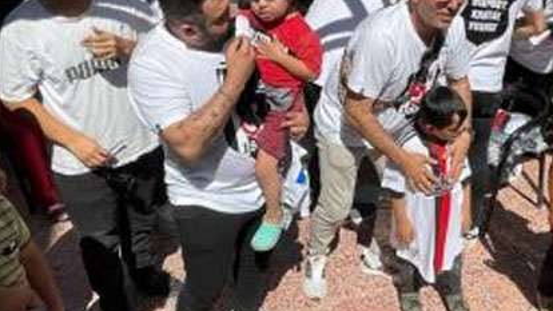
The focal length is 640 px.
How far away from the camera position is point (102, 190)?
120 inches

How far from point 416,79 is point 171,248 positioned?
2019 mm

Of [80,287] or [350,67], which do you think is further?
[80,287]

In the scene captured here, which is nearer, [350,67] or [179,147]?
[179,147]

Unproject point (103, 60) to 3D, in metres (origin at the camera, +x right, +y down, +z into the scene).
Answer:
(-0.73, -0.41, 2.85)

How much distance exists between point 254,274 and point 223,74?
43.0 inches

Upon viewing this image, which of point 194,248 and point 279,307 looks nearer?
point 194,248

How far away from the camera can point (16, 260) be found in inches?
86.9

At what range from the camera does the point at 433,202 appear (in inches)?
121

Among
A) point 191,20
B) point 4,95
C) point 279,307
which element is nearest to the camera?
point 191,20

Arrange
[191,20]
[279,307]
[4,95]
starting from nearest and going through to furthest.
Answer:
1. [191,20]
2. [4,95]
3. [279,307]

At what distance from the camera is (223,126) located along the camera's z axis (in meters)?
2.45

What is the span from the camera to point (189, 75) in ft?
7.86

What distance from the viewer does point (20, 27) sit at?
277 cm

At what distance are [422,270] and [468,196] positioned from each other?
1.42 ft

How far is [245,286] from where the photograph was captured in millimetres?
3154

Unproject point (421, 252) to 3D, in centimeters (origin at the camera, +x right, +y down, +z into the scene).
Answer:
(73, 48, 318)

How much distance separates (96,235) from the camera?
3.12 meters

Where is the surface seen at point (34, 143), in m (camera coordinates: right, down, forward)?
(-1.54, -0.09, 4.34)

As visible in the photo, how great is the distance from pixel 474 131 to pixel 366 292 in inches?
45.2

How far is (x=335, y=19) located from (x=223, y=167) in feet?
4.79

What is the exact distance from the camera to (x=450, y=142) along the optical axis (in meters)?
2.98

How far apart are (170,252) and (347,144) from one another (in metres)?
1.49
